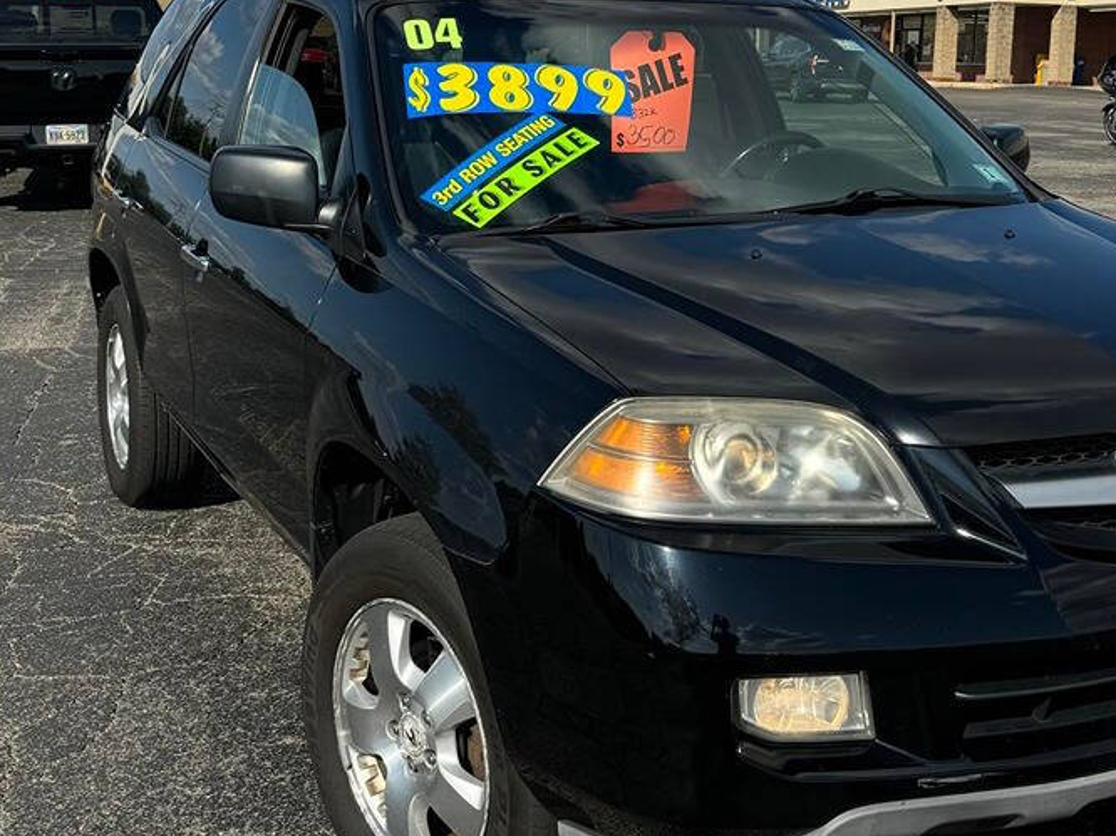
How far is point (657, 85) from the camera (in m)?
3.588
